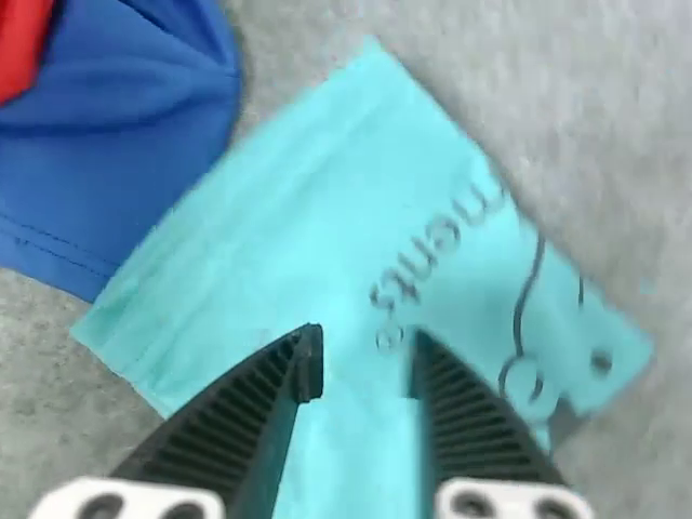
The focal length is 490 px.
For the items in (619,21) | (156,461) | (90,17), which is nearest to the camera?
(156,461)

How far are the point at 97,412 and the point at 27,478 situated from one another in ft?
0.134

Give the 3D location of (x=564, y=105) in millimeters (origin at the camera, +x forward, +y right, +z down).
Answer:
(194, 83, -61)

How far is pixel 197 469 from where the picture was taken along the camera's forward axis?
0.266 feet

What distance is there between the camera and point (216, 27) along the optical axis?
177 millimetres

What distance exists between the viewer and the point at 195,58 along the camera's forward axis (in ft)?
0.573

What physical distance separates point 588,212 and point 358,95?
4.06 inches

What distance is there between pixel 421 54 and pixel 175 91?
0.093 metres

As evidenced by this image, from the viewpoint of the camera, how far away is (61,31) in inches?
6.62

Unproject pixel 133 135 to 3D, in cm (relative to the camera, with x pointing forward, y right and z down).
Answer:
(17.9, -8.2, -4.5)

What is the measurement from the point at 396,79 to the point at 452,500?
14.8 centimetres

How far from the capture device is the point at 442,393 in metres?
0.104

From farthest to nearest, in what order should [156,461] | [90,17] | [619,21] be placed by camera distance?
[619,21] > [90,17] > [156,461]

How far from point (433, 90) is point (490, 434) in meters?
0.141

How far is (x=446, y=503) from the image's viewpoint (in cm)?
7.3

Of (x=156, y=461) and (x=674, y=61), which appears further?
(x=674, y=61)

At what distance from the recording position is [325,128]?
0.179 m

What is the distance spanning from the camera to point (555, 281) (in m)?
0.190

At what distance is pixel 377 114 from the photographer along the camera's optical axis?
181 millimetres

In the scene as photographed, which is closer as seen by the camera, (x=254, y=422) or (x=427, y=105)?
(x=254, y=422)

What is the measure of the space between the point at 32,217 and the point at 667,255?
0.814ft

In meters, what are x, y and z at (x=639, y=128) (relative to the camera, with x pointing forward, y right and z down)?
(0.196, 0.113, -0.053)

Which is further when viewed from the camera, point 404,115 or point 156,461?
point 404,115
